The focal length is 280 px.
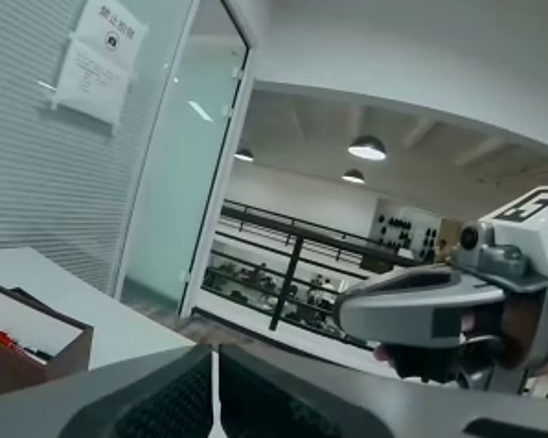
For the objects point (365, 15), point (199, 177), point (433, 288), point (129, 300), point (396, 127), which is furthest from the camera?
point (396, 127)

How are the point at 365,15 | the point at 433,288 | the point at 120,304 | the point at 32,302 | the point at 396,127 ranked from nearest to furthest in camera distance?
the point at 433,288, the point at 32,302, the point at 120,304, the point at 365,15, the point at 396,127

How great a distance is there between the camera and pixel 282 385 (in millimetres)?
76

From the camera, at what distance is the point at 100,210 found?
1.044m

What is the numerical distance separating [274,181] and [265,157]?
450 mm

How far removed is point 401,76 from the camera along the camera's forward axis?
2200 mm

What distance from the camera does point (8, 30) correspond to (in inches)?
17.93

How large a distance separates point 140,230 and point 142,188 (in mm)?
303

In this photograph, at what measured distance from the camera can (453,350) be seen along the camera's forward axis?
201 millimetres

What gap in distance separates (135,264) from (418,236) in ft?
13.824

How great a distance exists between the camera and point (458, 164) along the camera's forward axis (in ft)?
13.870

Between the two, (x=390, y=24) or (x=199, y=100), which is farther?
(x=390, y=24)

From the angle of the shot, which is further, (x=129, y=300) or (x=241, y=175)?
(x=241, y=175)

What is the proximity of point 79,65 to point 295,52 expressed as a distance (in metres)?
2.124

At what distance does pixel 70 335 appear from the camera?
33.2 cm

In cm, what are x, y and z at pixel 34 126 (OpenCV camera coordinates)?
(-74.3, -30.0, 64.4)

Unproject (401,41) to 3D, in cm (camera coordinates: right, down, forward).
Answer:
(119.4, -154.1, 219.7)

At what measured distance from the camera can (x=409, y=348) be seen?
20.9 centimetres

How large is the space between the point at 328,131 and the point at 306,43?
7.454 feet

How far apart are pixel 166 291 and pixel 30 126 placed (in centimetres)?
160.8

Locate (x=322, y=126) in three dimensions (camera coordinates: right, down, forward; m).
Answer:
(0.839, -1.532, 4.555)

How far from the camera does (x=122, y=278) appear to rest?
4.180ft

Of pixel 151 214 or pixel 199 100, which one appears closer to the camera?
pixel 151 214
